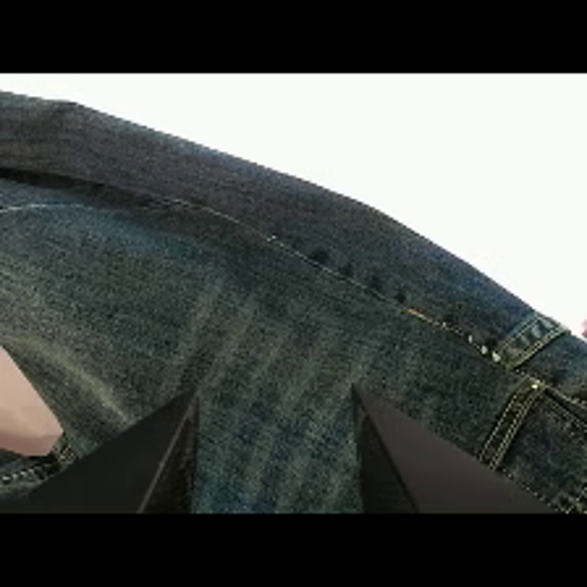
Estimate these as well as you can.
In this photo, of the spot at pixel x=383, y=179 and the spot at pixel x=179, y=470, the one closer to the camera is the spot at pixel x=179, y=470.
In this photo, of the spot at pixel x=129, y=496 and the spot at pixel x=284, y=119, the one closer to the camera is the spot at pixel x=129, y=496.
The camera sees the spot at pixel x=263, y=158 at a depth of 34.3 cm.
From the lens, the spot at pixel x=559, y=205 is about 30.0 cm away.
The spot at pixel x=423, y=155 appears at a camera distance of 31.6 cm.
